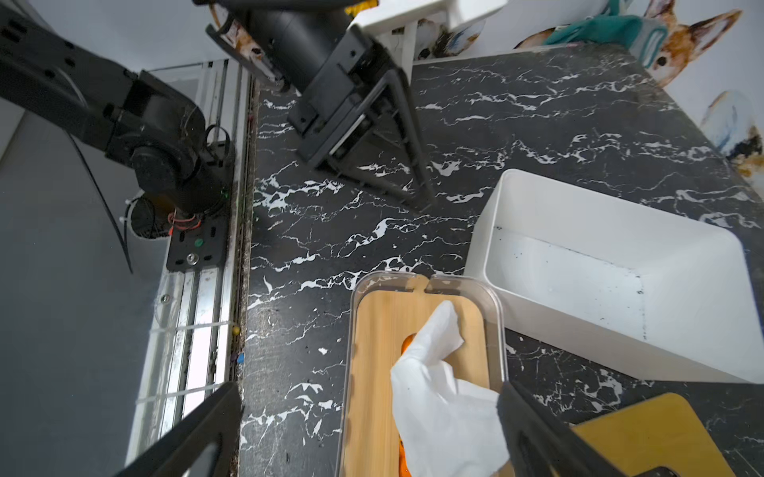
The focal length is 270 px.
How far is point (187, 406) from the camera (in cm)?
27.8
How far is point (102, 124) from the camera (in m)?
0.237
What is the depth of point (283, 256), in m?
0.346
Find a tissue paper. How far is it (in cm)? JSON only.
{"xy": [444, 410], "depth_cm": 15.9}
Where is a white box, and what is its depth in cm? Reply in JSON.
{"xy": [619, 280], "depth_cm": 32.5}
